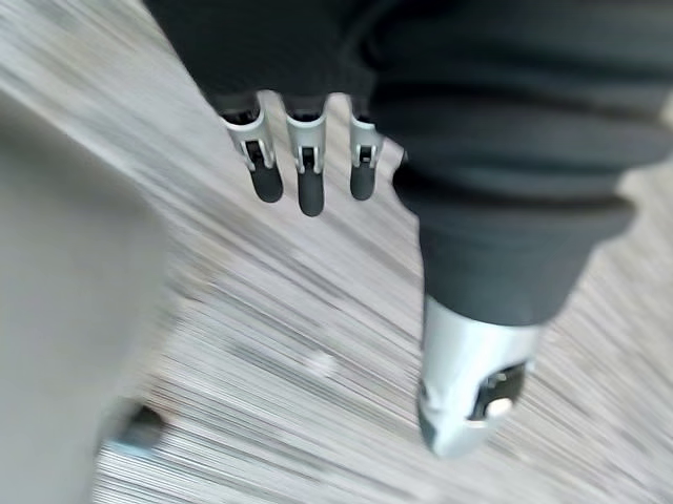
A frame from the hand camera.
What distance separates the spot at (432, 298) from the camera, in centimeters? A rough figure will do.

Looks like 7 centimeters.

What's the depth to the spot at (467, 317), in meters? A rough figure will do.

I'd estimate 0.07 meters.

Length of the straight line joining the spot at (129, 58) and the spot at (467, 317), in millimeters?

I get 603 millimeters.

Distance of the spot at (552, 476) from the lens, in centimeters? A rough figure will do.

89 centimeters.

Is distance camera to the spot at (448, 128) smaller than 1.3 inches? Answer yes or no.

no

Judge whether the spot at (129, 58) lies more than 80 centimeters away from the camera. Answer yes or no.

no

